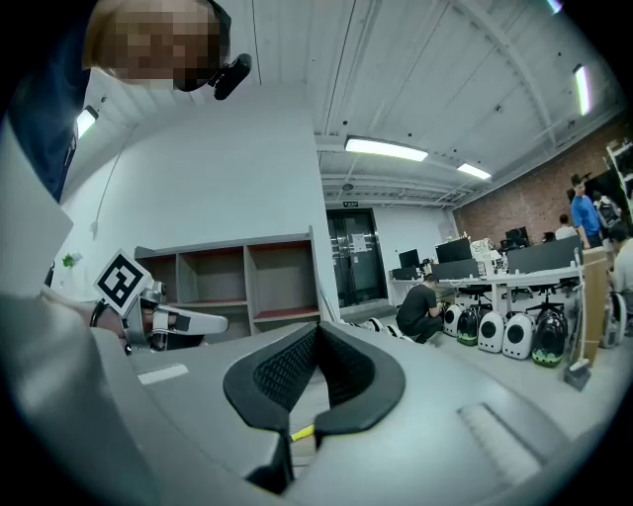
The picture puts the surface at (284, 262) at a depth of 0.64 m.
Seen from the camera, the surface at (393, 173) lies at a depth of 2.65 m.
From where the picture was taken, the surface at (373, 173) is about 2.64 m away.
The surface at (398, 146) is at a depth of 1.46 m.
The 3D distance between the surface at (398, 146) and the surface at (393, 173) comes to 1.35 m.
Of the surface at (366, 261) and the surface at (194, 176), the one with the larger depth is the surface at (366, 261).
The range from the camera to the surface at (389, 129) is 1.66 m.
